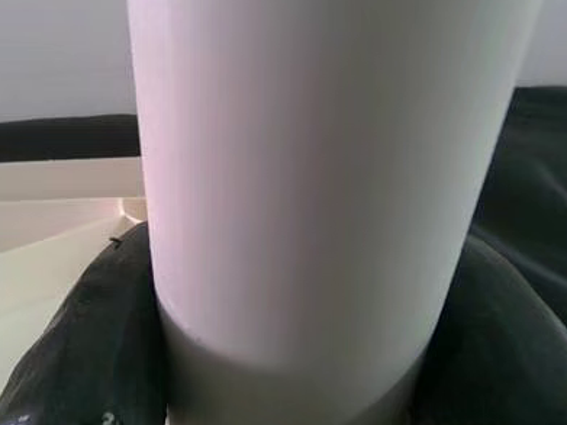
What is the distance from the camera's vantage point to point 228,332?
0.06 m

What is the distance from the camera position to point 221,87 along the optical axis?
0.169 ft

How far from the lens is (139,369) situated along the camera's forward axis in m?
0.06

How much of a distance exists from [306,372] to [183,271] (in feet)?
0.06

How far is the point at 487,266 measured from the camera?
2.81 inches

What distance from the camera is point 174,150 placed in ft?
0.18

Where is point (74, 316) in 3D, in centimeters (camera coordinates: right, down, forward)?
(-2.3, 1.2, 6.4)

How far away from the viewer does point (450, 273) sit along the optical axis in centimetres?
6.5

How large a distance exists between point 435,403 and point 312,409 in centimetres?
1.4

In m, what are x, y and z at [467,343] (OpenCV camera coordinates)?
(0.019, 0.014, 0.064)

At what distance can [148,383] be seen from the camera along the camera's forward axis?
63mm

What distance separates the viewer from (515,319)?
6.4 centimetres

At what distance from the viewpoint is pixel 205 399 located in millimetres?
69

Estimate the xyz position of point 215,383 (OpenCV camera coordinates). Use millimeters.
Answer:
(-8, 19, 66)

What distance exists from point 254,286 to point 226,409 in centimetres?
1.9

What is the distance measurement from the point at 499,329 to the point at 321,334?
0.74 inches

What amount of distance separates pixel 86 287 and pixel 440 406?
43mm

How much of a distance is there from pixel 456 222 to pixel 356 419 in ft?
0.08
